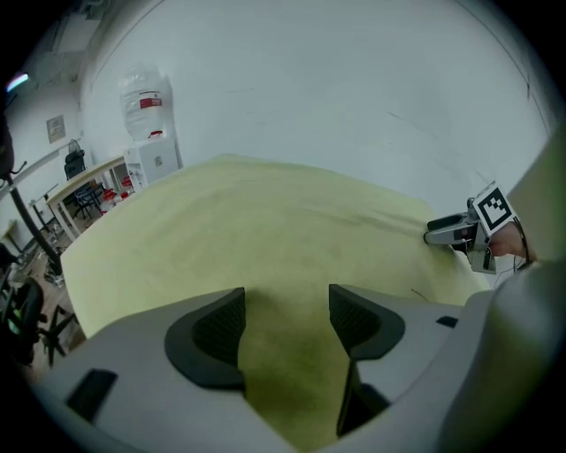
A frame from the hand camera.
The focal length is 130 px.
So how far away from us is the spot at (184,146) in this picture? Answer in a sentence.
The spot at (184,146) is at a depth of 0.690 metres.
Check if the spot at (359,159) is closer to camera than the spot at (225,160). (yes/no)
no
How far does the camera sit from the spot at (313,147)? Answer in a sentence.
Looking through the camera, the spot at (313,147) is about 0.572 metres away.
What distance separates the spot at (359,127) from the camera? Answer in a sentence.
Measured from the camera, the spot at (359,127) is 0.468 metres away.
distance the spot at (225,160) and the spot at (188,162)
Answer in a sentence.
A straight line from the spot at (225,160) to the spot at (188,162) would be 0.609 metres long.
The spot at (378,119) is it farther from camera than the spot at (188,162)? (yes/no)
no
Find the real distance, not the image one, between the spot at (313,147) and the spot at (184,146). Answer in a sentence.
Between the spot at (313,147) and the spot at (184,146), the distance is 0.826 metres.
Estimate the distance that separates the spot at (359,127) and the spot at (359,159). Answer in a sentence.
The straight-line distance between the spot at (359,127) and the spot at (359,159) is 0.148 metres.
